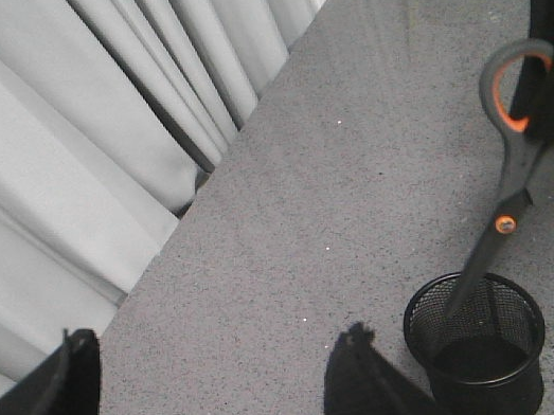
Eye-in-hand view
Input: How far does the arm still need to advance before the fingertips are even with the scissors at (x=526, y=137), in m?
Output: Roughly 0.192 m ahead of the tips.
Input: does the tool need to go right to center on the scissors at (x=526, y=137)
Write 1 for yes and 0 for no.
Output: 1
